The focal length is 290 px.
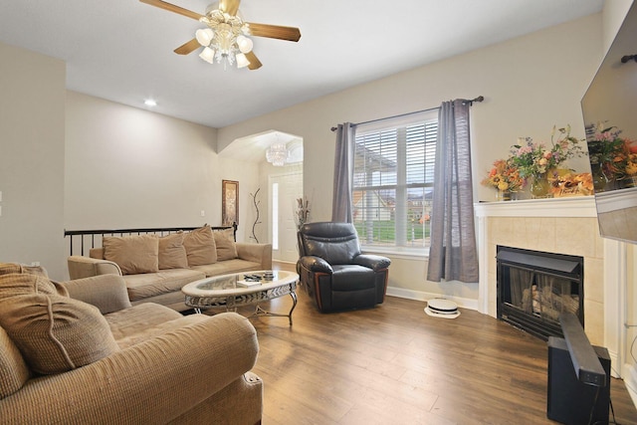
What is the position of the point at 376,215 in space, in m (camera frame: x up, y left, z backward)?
(-0.04, -0.82, -4.10)

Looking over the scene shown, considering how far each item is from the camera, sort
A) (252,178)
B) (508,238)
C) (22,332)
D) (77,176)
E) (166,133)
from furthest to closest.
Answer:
1. (252,178)
2. (166,133)
3. (77,176)
4. (508,238)
5. (22,332)

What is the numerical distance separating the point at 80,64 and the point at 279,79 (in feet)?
7.82

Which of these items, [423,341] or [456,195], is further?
[456,195]

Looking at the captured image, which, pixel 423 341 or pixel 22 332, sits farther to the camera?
pixel 423 341

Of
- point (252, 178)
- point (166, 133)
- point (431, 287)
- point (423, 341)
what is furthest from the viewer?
point (252, 178)

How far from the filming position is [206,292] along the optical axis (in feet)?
7.35

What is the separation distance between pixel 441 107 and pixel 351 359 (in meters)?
2.89

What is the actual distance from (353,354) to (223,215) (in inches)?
186

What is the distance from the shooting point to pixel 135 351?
3.06ft

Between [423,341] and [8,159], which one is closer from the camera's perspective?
[423,341]

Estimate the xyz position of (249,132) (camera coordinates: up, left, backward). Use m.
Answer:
(1.52, 1.32, -5.55)

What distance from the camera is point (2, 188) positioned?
302 centimetres

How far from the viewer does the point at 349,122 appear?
13.7ft

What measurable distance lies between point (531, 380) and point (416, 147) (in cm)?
271

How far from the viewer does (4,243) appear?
9.89 feet

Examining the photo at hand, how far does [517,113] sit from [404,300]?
2.42 m

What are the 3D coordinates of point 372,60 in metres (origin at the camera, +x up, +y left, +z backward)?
(1.82, -0.65, -3.47)

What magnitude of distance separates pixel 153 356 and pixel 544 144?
11.6ft

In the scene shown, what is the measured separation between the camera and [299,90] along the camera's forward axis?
4.30 metres

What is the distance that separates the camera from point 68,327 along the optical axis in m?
0.87

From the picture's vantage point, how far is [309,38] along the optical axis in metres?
3.03

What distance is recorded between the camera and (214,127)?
606 centimetres
